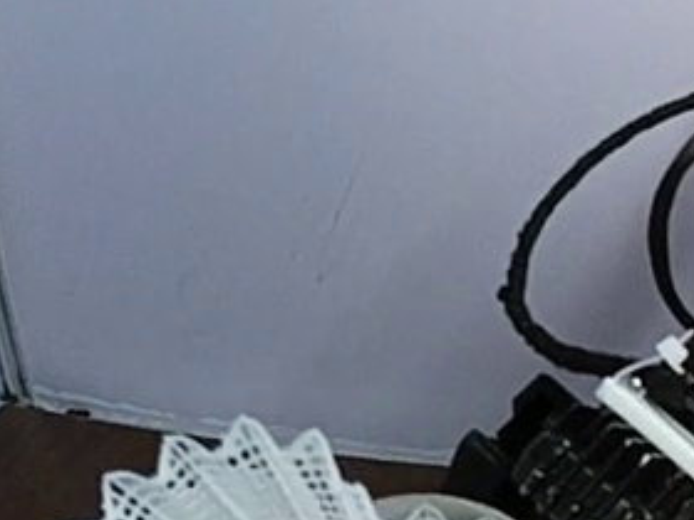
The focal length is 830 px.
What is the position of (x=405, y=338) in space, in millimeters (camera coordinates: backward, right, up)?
(-772, 54, -72)

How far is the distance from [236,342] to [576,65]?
16.63 inches

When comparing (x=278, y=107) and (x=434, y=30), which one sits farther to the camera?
(x=278, y=107)

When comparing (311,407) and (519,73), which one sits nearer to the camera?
(519,73)

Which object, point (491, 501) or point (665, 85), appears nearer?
point (491, 501)

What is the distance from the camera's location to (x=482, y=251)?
0.721 metres

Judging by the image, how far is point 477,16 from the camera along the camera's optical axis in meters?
0.648

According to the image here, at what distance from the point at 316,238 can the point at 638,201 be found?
0.947 feet

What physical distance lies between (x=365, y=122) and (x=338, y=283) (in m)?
0.155

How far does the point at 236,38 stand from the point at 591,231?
0.347 metres

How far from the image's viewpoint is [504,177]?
0.691 metres

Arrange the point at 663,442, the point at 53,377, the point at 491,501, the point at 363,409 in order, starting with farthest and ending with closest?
the point at 53,377
the point at 363,409
the point at 491,501
the point at 663,442

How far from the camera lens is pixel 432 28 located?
66.2cm

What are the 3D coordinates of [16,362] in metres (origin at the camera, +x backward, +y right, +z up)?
(-0.912, -0.382, -0.121)

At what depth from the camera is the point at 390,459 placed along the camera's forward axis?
764mm

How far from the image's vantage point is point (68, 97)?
778 mm

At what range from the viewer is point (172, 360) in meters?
0.858

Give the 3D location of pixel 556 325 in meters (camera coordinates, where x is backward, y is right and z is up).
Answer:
(-0.716, 0.183, -0.058)

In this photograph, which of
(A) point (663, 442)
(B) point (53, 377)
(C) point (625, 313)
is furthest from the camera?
(B) point (53, 377)

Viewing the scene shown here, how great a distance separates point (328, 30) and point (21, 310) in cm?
48.0

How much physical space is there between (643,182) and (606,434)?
520 millimetres

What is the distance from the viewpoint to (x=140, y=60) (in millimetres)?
743

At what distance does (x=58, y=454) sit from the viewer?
0.775m
